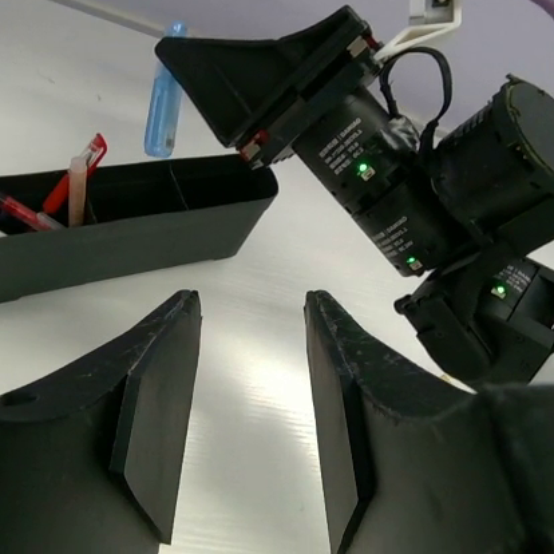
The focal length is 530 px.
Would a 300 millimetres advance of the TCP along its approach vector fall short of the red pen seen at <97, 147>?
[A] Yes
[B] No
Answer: B
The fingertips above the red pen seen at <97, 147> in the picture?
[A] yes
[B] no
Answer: B
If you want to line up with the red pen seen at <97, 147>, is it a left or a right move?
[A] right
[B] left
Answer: B
